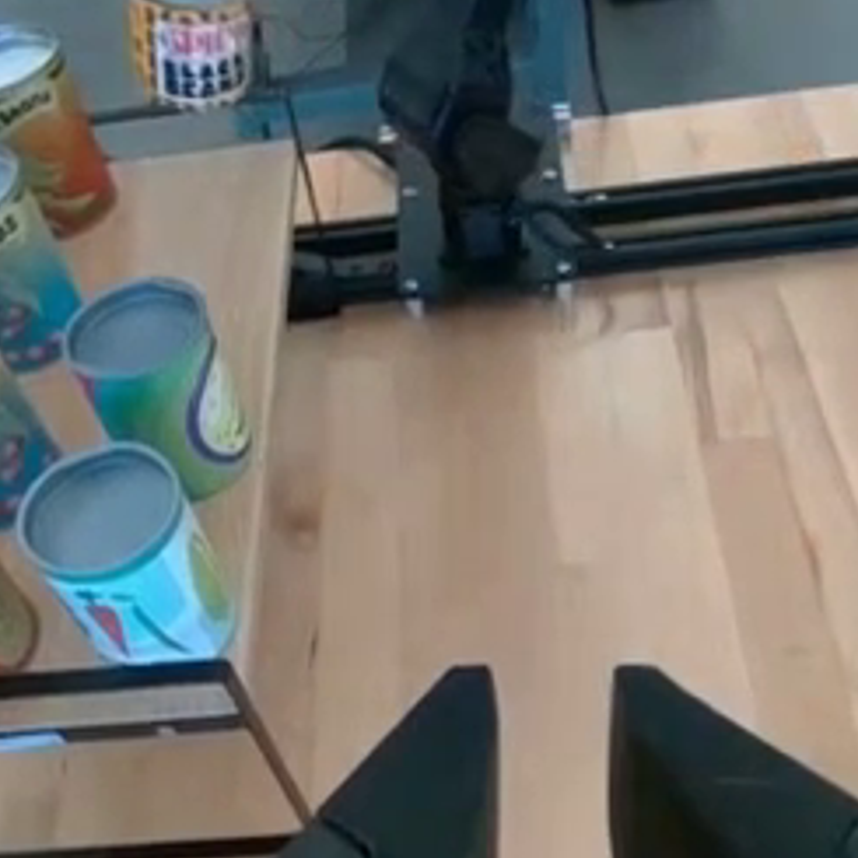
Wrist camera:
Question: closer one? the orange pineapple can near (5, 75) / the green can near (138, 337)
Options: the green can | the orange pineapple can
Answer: the green can

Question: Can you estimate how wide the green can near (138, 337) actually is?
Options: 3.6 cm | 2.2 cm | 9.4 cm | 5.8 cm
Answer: 5.8 cm

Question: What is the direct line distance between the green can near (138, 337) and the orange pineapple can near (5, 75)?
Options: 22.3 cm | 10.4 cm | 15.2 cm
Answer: 22.3 cm

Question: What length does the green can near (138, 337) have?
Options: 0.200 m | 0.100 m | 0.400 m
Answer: 0.100 m

